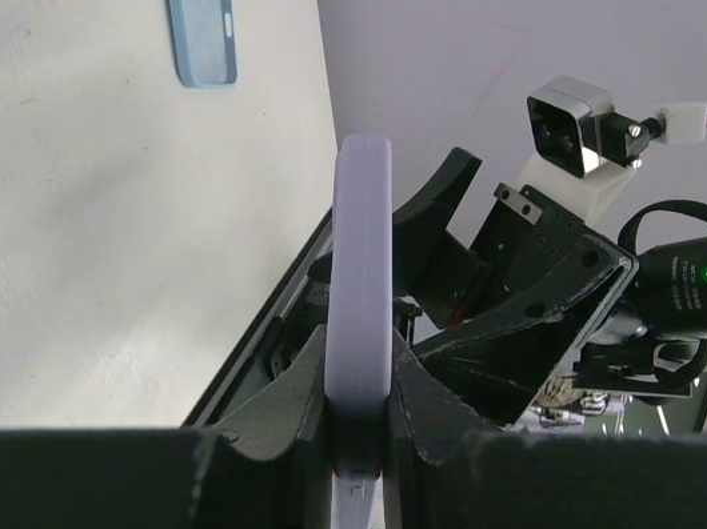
which is deeper pixel column 104, row 409 or pixel column 32, row 99

pixel column 104, row 409

What's the camera depth reading for pixel column 630, row 145? Answer in m.

0.253

How far into the scene is pixel column 0, row 259, counting from the camera? Answer in m.

0.272

Pixel column 115, row 187 is how far from the camera? Answer in m.

0.350

From where this photo was taken, how far away is pixel column 151, row 492? Answer in m.

0.032

What's the camera's distance to pixel column 114, row 504? Answer in m.

0.031

